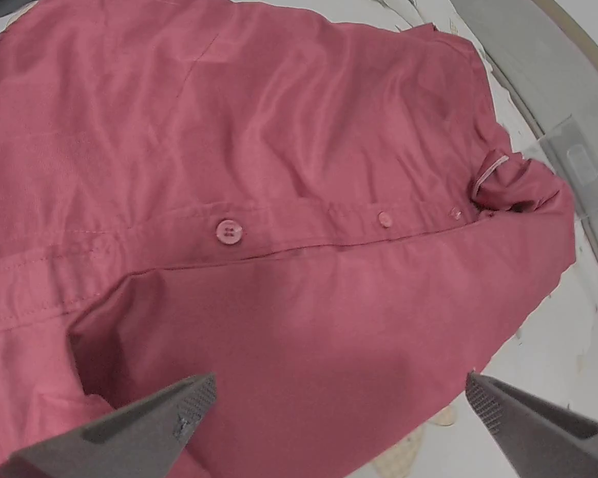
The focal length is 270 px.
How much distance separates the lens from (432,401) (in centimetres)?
13.7

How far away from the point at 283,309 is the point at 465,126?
0.344 metres

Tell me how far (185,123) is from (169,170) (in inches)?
1.25

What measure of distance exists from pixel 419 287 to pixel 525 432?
0.395 feet

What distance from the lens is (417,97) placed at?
23.3 cm

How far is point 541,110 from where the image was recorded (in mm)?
672

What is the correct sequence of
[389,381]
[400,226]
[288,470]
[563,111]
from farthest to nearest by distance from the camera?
[563,111] > [400,226] > [389,381] > [288,470]

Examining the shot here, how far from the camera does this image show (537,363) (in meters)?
0.208

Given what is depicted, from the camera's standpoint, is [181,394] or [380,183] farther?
[380,183]

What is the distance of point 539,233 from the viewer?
19.1 centimetres

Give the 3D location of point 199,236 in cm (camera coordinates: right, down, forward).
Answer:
(-4.5, -0.1, 11.8)

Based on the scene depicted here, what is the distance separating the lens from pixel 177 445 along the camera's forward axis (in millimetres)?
67

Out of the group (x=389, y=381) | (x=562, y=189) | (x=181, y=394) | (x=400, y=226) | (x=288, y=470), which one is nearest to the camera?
(x=181, y=394)

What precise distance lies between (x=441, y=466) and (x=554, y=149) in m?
0.659

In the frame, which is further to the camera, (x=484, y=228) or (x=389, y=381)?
(x=484, y=228)

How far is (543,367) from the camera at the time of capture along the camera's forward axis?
0.692ft

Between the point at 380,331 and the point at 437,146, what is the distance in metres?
0.205

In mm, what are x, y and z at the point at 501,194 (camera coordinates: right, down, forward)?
(200, -47, 218)

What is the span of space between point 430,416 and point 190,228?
0.568ft

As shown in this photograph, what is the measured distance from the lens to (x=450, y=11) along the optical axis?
1.813 ft

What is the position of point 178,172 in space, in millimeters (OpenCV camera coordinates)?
(-60, -33, 127)

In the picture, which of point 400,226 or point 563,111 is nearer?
point 400,226

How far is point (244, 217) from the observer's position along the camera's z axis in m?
0.130
